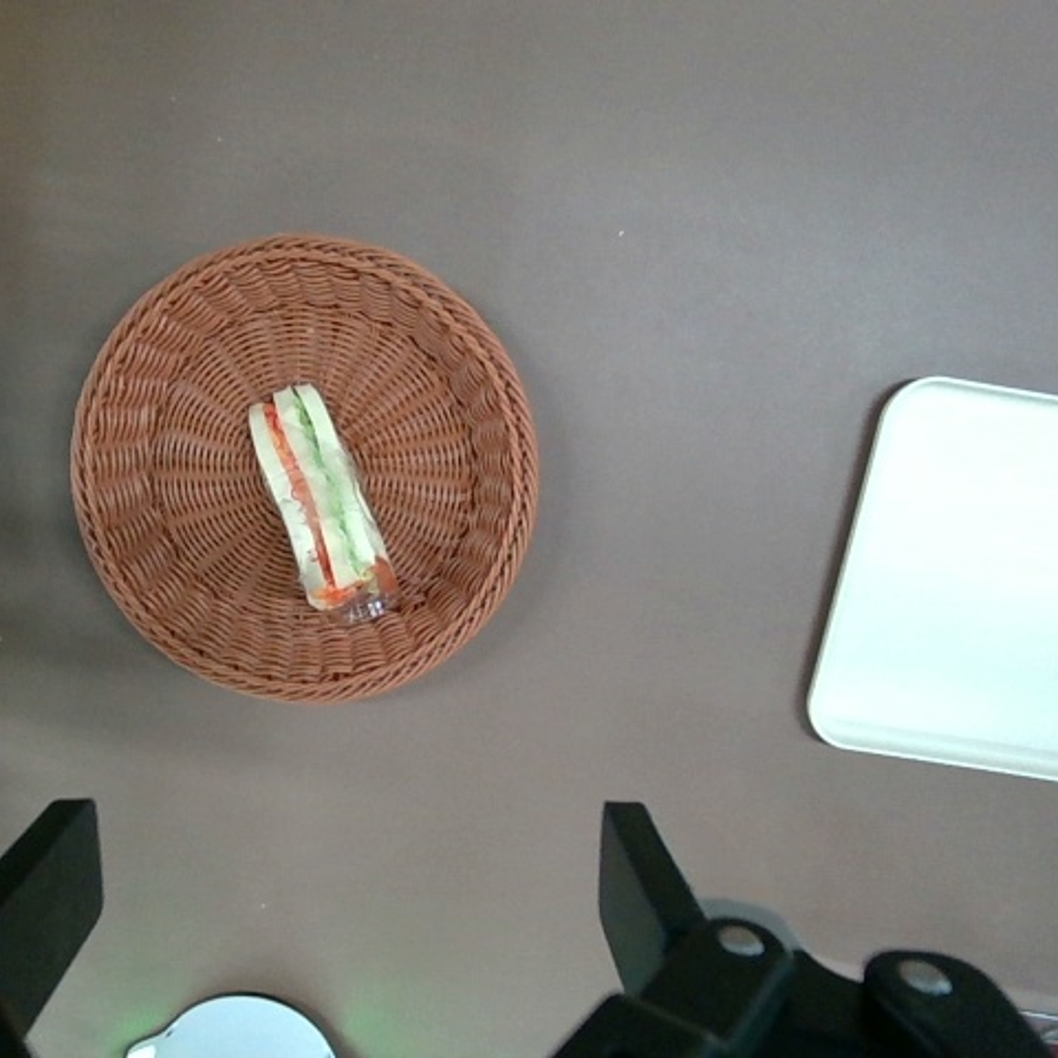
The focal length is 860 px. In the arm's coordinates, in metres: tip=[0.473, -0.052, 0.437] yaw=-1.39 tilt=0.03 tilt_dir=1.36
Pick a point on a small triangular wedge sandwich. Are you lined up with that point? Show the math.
Small triangular wedge sandwich: pixel (320, 499)
Going straight down, the gripper lands at: (416, 521)
Gap right in the picture ~ -0.053 m
Gap up in the picture ~ 0.025 m
Picture right, in the arm's axes = (cos(yaw), sin(yaw)) = (cos(-1.39), sin(-1.39)) = (0.180, -0.984)
Picture up, in the arm's axes = (-sin(yaw), cos(yaw)) = (0.984, 0.180)
Move = gap right * picture right + gap up * picture up = -0.053 * (0.180, -0.984) + 0.025 * (0.984, 0.180) = (0.015, 0.057) m
New position = tip + move = (0.473, -0.052) + (0.015, 0.057) = (0.488, 0.005) m
Length of the move = sqrt(0.015**2 + 0.057**2) = 0.059 m
Lined up (within 0.02 m)? 0.059 >= 0.02, so no
